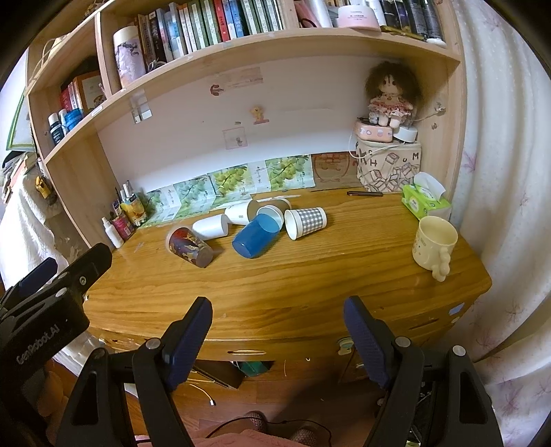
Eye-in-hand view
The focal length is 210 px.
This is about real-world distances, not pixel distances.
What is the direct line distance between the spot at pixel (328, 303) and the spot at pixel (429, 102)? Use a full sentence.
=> The direct distance between the spot at pixel (328, 303) and the spot at pixel (429, 102) works out to 60.2 centimetres.
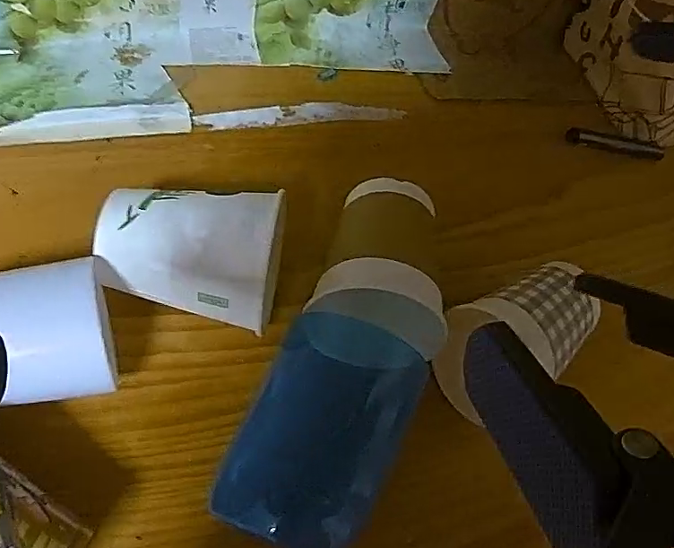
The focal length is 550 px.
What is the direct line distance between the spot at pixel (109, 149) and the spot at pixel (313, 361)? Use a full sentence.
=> The direct distance between the spot at pixel (109, 149) and the spot at pixel (313, 361) works out to 19.5 centimetres.
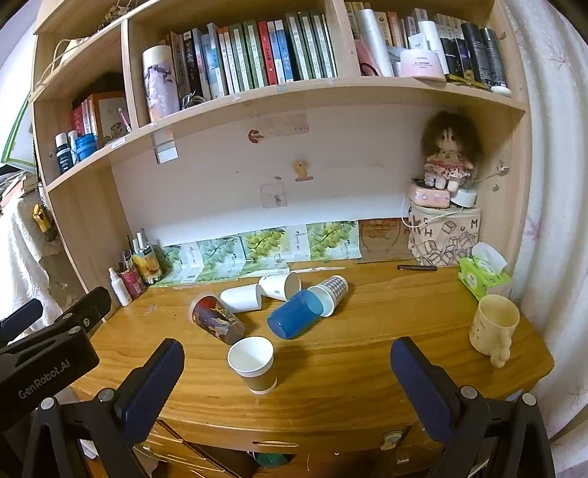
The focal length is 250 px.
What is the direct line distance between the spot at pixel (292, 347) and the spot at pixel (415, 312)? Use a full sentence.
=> The direct distance between the spot at pixel (292, 347) and the spot at pixel (415, 312) works out to 27.2 centimetres.
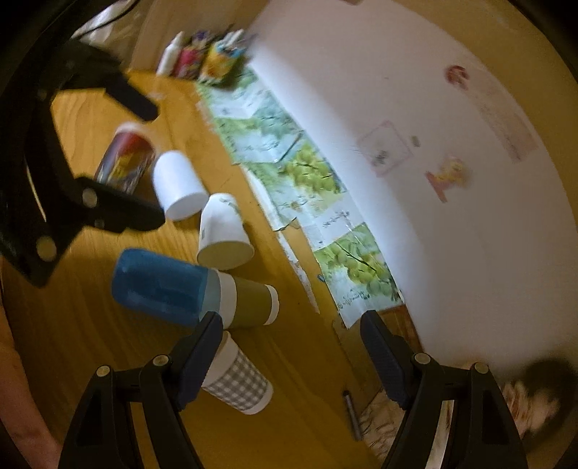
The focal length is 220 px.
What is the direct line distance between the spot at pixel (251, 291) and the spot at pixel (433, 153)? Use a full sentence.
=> The direct distance between the spot at pixel (251, 291) and the spot at pixel (433, 153) works out to 30.8 centimetres.
